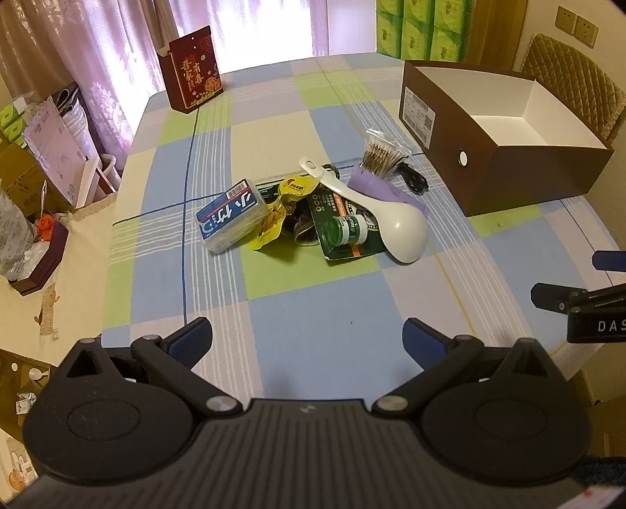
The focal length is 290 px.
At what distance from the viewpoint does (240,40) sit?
1186 millimetres

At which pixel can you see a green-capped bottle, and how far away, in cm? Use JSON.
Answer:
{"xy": [346, 231], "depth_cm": 28.5}

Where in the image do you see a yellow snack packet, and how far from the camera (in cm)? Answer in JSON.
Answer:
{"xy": [284, 204], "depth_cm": 30.5}

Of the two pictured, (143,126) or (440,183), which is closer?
(440,183)

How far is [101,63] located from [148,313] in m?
1.48

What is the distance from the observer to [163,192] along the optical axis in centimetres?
39.9

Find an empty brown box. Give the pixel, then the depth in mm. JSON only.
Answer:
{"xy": [505, 157], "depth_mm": 257}

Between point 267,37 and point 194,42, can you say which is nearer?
point 194,42

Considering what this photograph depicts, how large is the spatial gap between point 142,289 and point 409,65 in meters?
0.49

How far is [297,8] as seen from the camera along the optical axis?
1091mm

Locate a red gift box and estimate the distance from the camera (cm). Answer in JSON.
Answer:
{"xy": [192, 69], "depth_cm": 45.5}

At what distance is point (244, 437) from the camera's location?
49mm

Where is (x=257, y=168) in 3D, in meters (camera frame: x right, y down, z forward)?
(-0.075, -0.119, 0.411)

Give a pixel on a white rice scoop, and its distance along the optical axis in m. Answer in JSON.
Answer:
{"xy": [385, 213], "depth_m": 0.308}

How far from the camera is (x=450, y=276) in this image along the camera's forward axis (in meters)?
0.30

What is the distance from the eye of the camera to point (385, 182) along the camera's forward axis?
336mm

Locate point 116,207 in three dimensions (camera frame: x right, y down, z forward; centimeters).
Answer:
(-30.5, -6.7, 39.0)

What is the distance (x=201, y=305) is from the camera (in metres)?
0.30

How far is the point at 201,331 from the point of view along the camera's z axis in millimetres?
121

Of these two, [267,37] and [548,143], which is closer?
[548,143]

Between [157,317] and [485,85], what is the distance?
65.1 cm

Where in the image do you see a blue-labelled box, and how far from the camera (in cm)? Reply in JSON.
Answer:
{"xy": [231, 213], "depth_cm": 29.8}

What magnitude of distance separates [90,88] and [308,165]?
1526 mm
